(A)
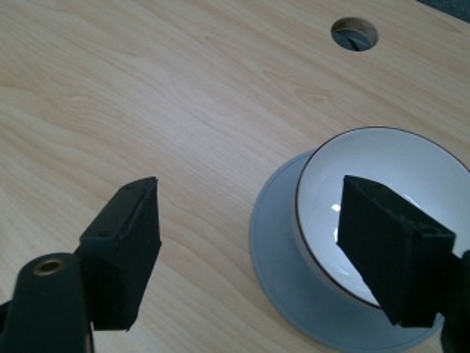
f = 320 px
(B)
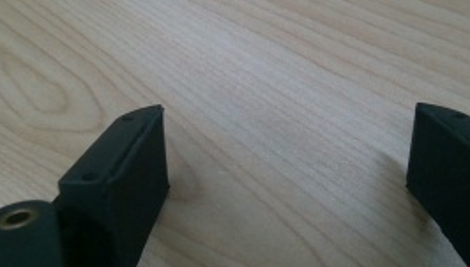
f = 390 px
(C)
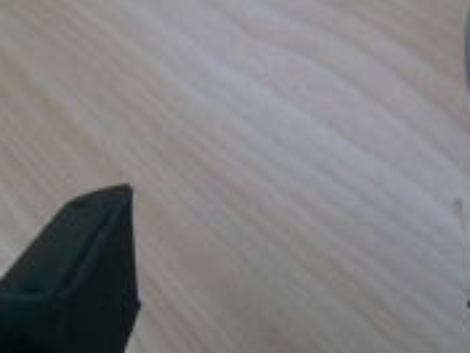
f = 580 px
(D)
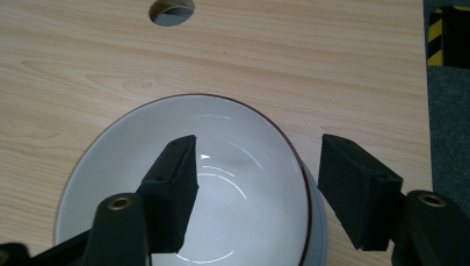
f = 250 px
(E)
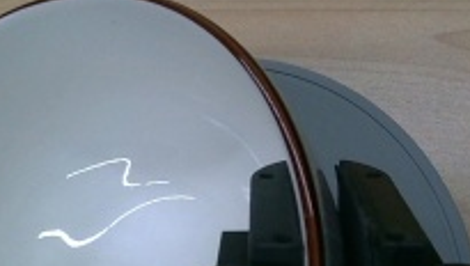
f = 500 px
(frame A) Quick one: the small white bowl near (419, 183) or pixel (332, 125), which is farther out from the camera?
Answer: Pixel (332, 125).
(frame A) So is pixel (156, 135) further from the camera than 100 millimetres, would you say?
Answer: Yes.
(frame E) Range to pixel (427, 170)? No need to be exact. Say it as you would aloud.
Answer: One hundred forty-one millimetres.
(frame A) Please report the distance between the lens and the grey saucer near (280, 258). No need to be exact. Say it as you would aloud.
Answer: Two hundred forty-three millimetres.
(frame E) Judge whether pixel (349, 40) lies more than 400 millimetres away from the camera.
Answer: No.
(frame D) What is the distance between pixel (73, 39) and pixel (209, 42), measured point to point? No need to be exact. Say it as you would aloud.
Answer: One hundred forty-three millimetres.
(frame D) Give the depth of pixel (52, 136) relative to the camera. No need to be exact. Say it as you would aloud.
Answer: Two hundred fourteen millimetres.
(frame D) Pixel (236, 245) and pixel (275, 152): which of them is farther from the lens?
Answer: Pixel (236, 245).
